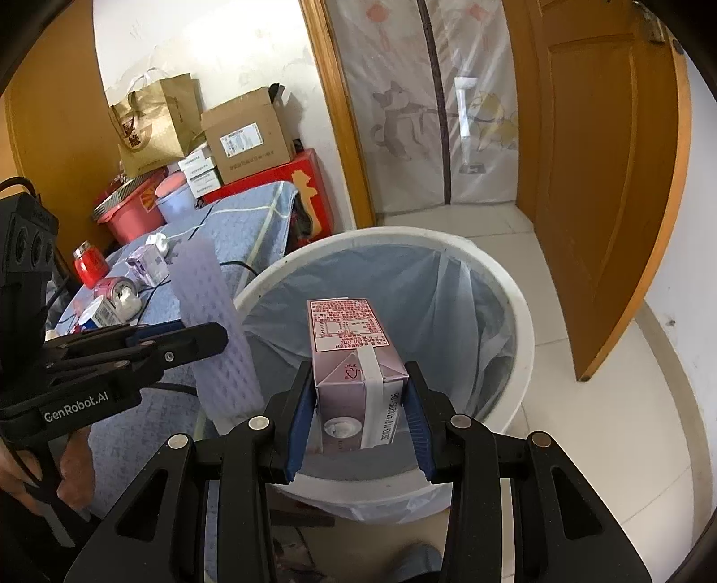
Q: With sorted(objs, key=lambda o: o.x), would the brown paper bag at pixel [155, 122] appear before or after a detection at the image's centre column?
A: before
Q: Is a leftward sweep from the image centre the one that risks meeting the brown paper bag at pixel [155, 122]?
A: yes
